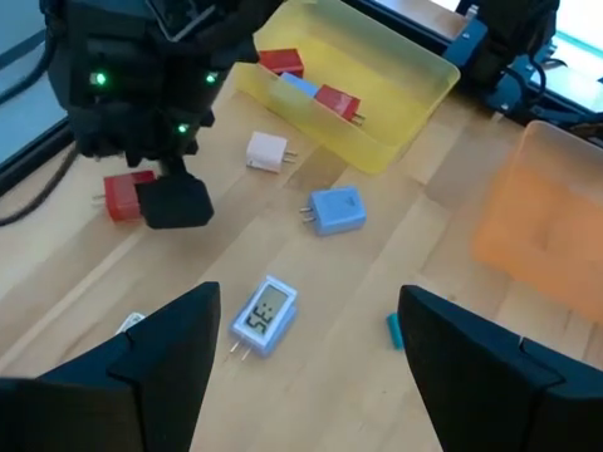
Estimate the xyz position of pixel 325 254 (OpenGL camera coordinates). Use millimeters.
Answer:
(26, -32, -462)

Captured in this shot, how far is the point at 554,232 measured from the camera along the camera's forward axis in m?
0.53

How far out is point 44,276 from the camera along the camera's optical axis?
39.7 cm

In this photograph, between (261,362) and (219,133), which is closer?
(261,362)

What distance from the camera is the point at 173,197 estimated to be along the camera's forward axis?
0.35m

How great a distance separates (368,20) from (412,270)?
0.37 m

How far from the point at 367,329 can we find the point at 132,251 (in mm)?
263

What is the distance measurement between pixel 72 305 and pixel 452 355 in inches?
16.00

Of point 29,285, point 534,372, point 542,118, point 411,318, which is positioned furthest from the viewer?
point 542,118

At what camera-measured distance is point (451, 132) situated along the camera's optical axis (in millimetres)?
585

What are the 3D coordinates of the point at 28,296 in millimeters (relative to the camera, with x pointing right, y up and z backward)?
(-275, -71, -385)

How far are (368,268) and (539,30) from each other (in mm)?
391

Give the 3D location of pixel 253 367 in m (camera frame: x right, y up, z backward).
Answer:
(-0.048, -0.137, -0.390)

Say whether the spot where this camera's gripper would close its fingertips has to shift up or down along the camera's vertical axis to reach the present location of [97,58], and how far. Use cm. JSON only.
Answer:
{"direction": "up", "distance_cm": 12.8}

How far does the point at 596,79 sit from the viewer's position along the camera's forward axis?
2.239ft

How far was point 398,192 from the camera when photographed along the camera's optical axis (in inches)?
20.46

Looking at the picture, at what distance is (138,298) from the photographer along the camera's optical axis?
40.4 cm

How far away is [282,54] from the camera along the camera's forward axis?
565mm

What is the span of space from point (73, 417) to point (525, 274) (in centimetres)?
51.4

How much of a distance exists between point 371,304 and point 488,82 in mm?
375

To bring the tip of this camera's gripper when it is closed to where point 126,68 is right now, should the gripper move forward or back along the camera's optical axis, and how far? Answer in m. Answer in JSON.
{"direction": "forward", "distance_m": 0.155}

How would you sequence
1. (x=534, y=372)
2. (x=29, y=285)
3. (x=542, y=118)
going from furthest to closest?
(x=542, y=118)
(x=29, y=285)
(x=534, y=372)

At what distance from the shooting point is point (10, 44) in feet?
5.38

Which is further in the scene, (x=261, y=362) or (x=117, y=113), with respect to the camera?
(x=261, y=362)

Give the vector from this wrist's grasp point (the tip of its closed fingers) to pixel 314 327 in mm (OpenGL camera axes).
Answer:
(11, -84, -310)

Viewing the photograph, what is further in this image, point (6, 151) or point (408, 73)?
point (6, 151)

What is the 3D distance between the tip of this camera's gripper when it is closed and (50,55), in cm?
27.5
